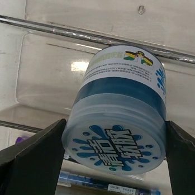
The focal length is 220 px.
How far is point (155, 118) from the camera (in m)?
0.124
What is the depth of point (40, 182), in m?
0.099
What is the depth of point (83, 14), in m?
0.214
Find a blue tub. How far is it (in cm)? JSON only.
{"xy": [116, 125], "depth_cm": 11.5}
